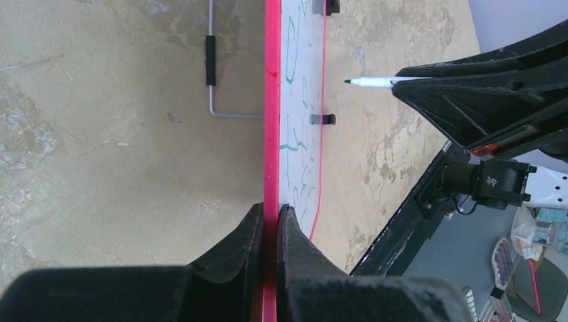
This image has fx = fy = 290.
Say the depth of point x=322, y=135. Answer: 41.4 centimeters
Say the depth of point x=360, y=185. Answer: 47.5 centimeters
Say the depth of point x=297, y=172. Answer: 18.0 centimeters
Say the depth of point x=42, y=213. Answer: 25.2 centimeters
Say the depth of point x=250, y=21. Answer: 33.9 centimeters
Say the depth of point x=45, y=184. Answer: 25.1 centimeters
